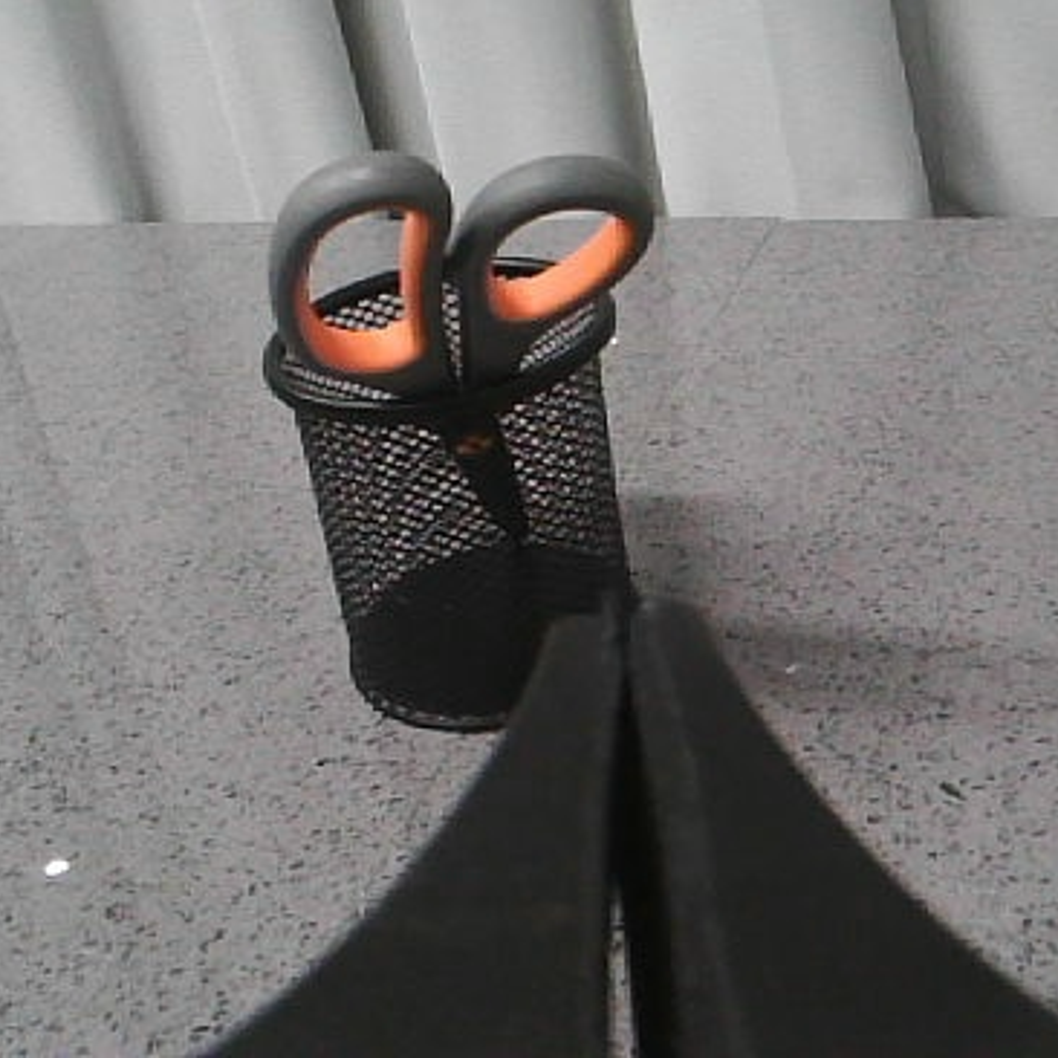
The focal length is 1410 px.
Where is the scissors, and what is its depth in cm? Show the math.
Location: (504, 307)
Opposite edges: (269, 271), (616, 280)
Span in pixels = √((616 - 269)² + (280 - 271)²) = 347 px
Actual span ≈ 7.4 cm
Distance = focal length × actual span / span in pixels = 1410 × 7.4 / 347 = 30.1 cm
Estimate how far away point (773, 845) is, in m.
0.078
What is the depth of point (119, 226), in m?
0.800
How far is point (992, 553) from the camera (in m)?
0.402
